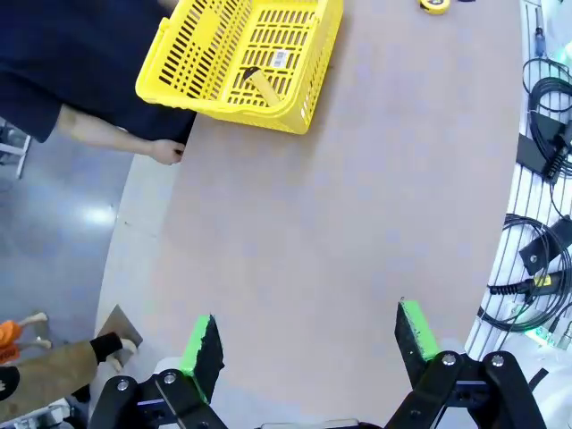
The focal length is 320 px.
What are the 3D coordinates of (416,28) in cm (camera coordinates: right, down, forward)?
(23.9, -37.7, 49.4)

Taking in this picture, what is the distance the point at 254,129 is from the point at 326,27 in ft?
0.770

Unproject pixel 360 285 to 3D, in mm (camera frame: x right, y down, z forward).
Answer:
(113, 92, 505)

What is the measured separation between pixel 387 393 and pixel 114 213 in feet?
5.983

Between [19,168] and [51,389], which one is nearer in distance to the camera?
[51,389]

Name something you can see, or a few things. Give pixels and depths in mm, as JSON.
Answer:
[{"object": "long yellow utility knife", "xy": [262, 87], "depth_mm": 546}]

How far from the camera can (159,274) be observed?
61.1 cm

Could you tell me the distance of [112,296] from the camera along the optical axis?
175.8cm

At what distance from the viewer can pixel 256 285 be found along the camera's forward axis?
55.3 centimetres

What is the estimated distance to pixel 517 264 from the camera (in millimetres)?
559

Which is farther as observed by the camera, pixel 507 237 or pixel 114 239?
pixel 114 239

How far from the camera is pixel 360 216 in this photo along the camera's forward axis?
510 millimetres

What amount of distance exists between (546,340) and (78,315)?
2.466m

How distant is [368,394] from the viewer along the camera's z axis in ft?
1.601

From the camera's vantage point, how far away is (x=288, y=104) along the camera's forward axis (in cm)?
35.8

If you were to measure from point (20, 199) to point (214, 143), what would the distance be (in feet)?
8.871

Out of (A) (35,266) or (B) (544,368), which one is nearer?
(B) (544,368)

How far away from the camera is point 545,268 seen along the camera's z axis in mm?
518
